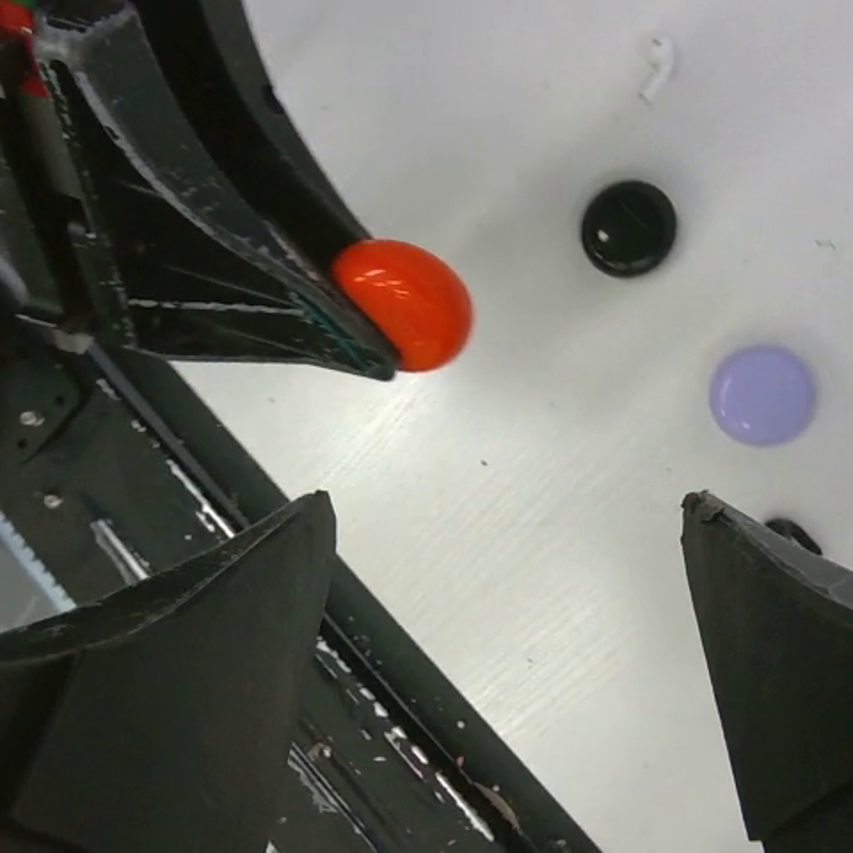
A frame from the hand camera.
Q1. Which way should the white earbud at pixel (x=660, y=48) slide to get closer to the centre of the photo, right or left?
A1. Left

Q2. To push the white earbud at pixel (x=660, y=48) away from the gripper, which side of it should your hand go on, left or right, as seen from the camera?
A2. Left

